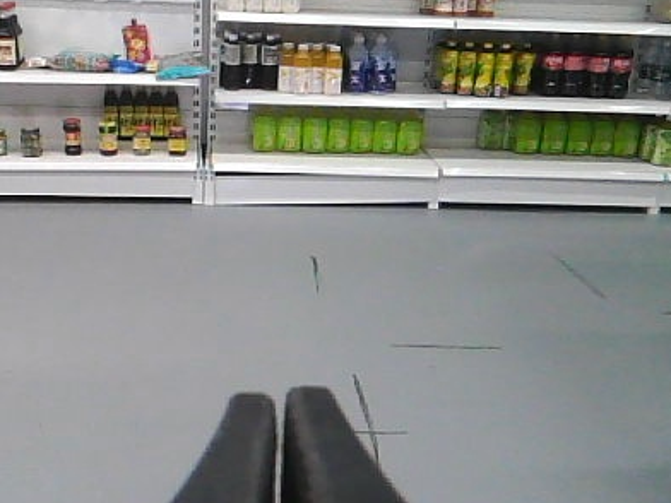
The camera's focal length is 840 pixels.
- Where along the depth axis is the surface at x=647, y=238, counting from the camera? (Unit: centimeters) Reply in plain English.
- The surface at x=647, y=238 has a depth from the camera of 314.2 centimeters.
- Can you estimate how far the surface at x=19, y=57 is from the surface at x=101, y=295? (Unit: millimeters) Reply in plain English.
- The surface at x=101, y=295 and the surface at x=19, y=57 are 1196 millimeters apart.
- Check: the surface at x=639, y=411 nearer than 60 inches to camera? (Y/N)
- N
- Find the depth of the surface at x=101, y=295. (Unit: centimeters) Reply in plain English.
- The surface at x=101, y=295 lies at roughly 233.8 centimeters from the camera.
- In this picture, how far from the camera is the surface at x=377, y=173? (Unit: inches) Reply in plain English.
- The surface at x=377, y=173 lies at roughly 126.2 inches from the camera.
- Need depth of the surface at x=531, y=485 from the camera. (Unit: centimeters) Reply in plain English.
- The distance between the lens and the surface at x=531, y=485 is 180.4 centimeters.
